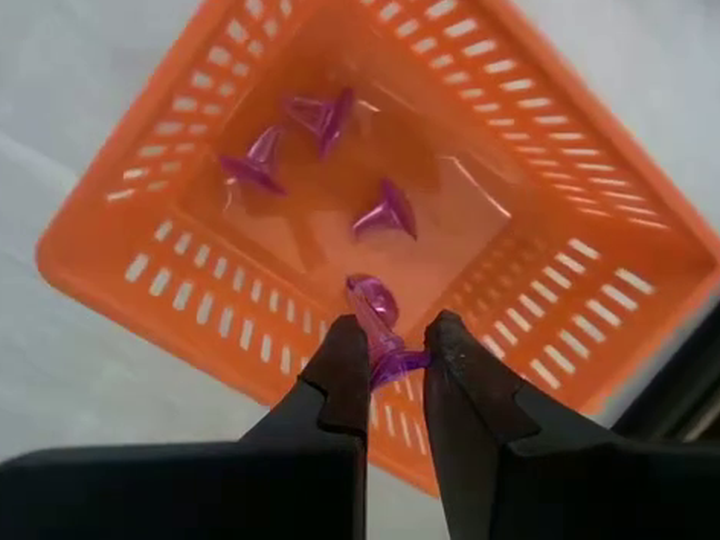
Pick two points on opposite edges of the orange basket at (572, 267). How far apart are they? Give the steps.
Real span ≈ 15.3 cm
Edges: (75, 190), (688, 204)
Apparent span = √((688 - 75)² + (204 - 190)²) = 613 px
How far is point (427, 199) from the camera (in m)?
0.18
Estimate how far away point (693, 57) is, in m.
0.18
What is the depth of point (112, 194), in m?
0.12
